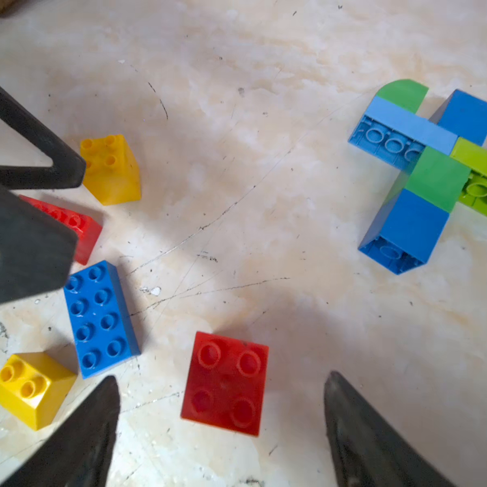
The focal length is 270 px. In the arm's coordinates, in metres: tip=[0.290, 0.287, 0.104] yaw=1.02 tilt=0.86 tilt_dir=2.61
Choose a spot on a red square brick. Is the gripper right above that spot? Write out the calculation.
Red square brick: at (224, 381)
Spot straight below the gripper: (218, 391)
Offset right in the image ~ 0.003 m
Offset up in the image ~ 0.003 m
Image right, in the arm's axes = (cos(yaw), sin(yaw)) = (cos(1.02), sin(1.02)) = (0.523, 0.852)
Image up, in the arm's axes = (-sin(yaw), cos(yaw)) = (-0.852, 0.523)
Move = offset right * image right + offset up * image up = 0.003 * (0.523, 0.852) + 0.003 * (-0.852, 0.523) = (-0.001, 0.004) m
Goal = tip + move = (0.290, 0.287) + (-0.001, 0.004) = (0.289, 0.291) m
Length of the move = sqrt((-0.001)**2 + 0.004**2) = 0.004 m
Lined up (within 0.02 m)? 0.004 < 0.02, so yes
